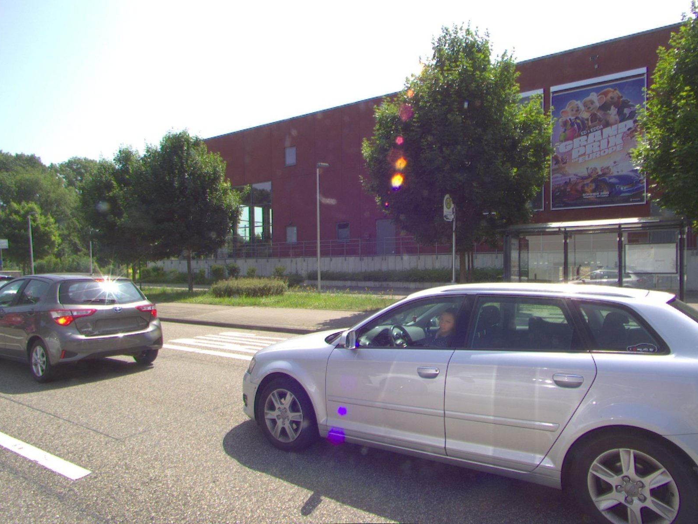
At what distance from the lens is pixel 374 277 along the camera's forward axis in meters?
25.8

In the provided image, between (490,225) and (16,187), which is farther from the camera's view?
(16,187)

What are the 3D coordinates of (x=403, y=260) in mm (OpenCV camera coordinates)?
(3327, -90, 25975)

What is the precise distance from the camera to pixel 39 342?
6312mm

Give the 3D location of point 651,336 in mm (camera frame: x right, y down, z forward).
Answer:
(1744, 412, 2384)

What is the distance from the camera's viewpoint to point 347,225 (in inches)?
1422

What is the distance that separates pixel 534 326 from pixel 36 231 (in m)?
50.0

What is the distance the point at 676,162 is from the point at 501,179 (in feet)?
13.0

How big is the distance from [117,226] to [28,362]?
811 inches

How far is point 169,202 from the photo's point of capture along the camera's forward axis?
69.8 ft

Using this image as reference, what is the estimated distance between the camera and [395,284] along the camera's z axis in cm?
2480

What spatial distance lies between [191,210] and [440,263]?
1371 centimetres

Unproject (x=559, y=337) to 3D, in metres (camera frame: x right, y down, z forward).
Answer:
(1.61, 0.55, 3.20)

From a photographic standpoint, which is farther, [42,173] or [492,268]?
[42,173]

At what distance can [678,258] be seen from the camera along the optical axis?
1089 cm

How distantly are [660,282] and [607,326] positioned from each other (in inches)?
783

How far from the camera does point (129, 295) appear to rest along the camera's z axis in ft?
24.1

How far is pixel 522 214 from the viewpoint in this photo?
12.4 m

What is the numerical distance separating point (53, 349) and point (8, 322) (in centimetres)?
128

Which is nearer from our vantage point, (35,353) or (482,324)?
(482,324)

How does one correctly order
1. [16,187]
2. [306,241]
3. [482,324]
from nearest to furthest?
[482,324] < [306,241] < [16,187]

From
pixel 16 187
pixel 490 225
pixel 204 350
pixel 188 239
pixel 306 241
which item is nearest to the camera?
pixel 204 350

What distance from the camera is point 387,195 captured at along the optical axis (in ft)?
46.5
